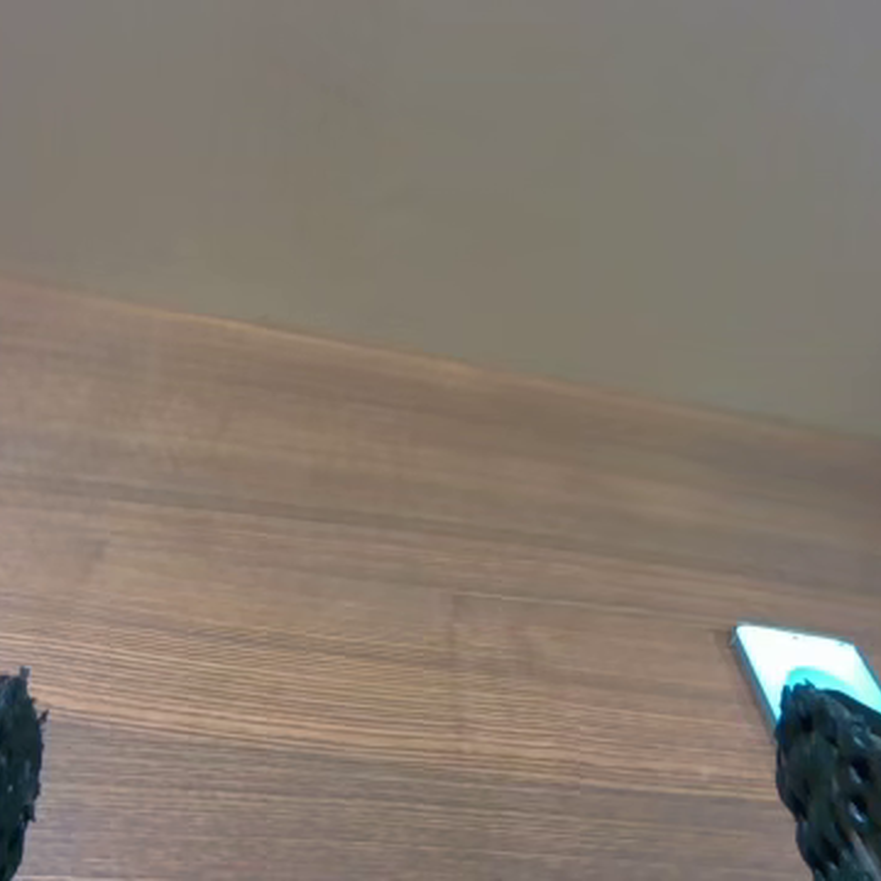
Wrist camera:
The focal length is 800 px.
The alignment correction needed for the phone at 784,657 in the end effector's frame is 18 cm to the right and 20 cm down.
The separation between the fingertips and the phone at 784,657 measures 36 cm.
